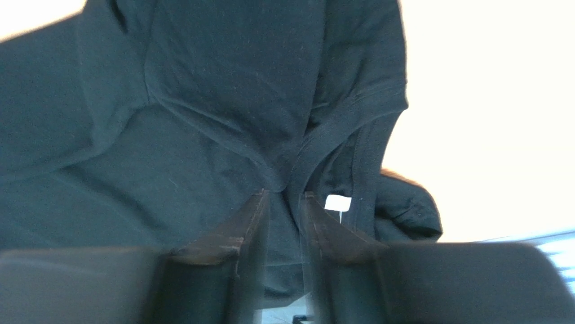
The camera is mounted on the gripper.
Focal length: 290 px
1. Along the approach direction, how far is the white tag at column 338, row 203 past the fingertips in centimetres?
5.1 centimetres
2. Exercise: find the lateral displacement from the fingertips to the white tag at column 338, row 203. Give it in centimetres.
4.8 centimetres right
